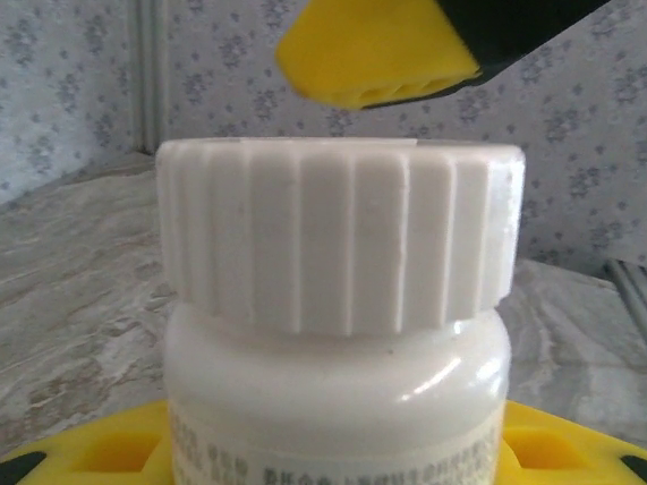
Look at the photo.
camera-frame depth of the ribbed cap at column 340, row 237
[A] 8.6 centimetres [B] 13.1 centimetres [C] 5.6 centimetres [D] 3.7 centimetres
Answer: D
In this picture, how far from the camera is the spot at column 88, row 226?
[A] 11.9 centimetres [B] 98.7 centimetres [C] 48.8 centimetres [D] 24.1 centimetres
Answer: C
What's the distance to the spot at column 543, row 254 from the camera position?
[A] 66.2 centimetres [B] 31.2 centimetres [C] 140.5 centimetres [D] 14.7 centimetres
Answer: A
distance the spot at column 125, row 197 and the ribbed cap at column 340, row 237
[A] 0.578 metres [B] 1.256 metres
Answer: A
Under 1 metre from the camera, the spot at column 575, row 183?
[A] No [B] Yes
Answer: B
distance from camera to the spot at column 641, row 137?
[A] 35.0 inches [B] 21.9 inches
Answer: B
